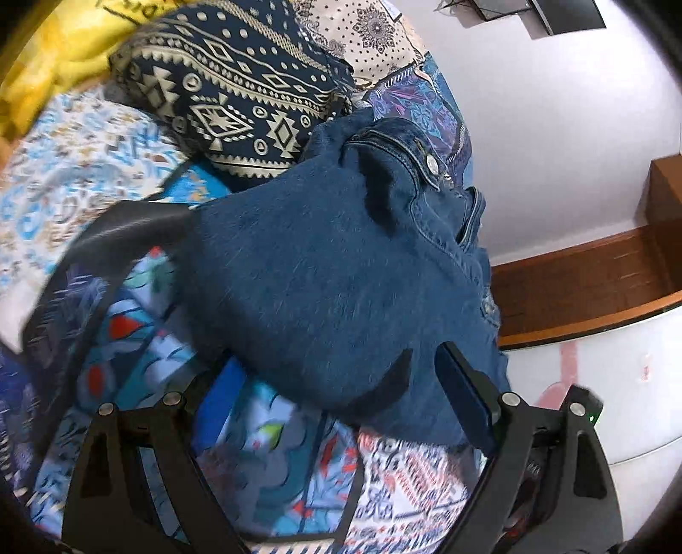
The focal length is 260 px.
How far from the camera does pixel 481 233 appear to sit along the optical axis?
1.967 metres

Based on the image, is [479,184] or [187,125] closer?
[187,125]

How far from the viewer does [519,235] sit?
1.842 m

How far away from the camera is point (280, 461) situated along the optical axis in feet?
0.324

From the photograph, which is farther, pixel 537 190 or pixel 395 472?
pixel 537 190

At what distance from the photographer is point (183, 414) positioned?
6.1cm

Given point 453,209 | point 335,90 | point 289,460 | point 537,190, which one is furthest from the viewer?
point 537,190

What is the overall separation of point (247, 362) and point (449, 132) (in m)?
0.552

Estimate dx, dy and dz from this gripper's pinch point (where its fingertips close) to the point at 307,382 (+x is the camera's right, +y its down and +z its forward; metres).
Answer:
(-0.015, 0.012, -0.023)

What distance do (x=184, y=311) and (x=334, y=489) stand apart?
0.123 meters

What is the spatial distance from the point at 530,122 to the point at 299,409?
5.697ft

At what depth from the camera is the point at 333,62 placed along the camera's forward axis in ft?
0.841

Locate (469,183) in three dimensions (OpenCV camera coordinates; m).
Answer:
(0.387, -0.276, 0.689)

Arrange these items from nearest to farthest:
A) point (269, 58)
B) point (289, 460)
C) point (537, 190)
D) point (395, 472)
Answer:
point (289, 460) < point (395, 472) < point (269, 58) < point (537, 190)

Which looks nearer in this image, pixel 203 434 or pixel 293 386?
pixel 203 434

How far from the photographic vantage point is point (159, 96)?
99mm

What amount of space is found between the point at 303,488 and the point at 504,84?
164.1 cm

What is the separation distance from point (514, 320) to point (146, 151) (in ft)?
7.436

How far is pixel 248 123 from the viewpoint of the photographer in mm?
145

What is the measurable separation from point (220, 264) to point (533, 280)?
2.381 m

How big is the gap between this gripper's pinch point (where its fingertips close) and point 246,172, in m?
0.117

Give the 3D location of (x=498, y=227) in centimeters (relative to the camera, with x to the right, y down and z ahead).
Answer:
(128.1, -38.9, 184.9)

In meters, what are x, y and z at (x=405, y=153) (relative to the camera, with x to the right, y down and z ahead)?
(0.043, -0.081, 0.159)

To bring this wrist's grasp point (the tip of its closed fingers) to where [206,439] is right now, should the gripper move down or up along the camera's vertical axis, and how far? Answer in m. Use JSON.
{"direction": "down", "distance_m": 0.018}

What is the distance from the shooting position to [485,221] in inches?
72.39

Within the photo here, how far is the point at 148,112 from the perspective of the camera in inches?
4.19

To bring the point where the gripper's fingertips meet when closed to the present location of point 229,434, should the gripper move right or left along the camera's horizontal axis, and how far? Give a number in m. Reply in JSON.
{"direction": "left", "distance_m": 0.049}
